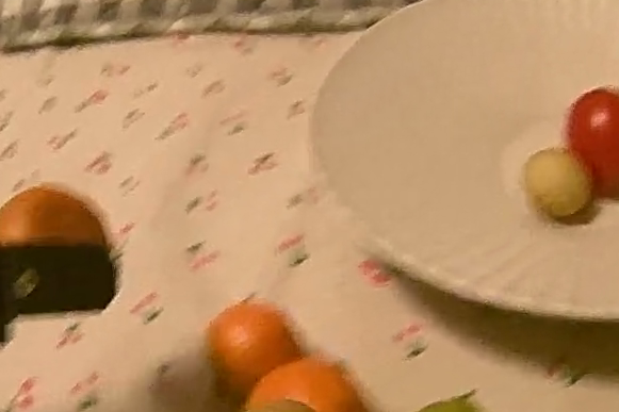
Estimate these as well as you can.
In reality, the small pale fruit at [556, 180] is 1 inch wide.
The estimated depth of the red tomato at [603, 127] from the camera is 11 inches.
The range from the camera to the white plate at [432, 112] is 13 inches.
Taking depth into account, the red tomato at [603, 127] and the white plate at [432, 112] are 3 inches apart.
